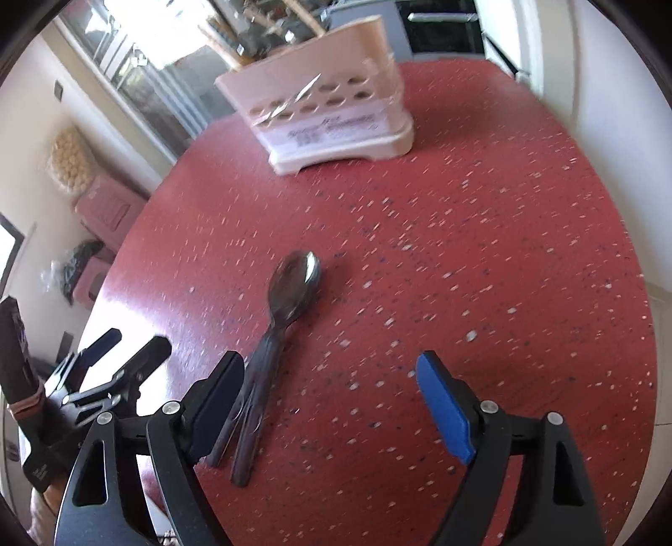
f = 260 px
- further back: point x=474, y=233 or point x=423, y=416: point x=474, y=233
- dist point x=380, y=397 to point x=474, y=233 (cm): 12
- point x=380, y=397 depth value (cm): 13
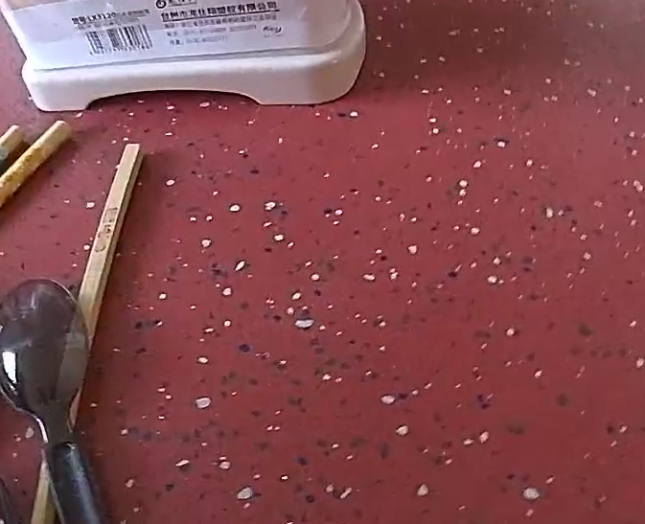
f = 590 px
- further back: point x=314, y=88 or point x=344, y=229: point x=314, y=88
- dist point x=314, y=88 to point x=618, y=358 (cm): 15
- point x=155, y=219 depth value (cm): 20
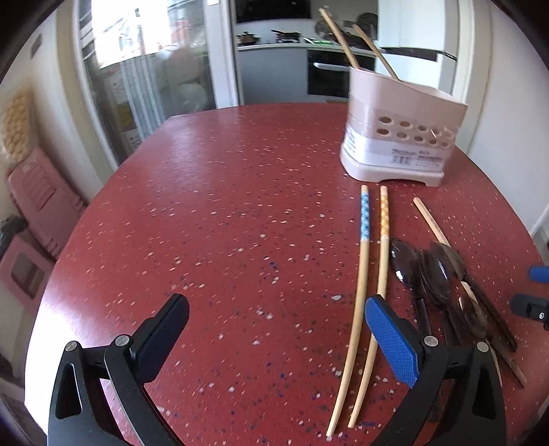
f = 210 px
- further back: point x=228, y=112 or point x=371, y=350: point x=228, y=112
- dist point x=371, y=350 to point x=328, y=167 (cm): 22
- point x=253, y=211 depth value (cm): 21
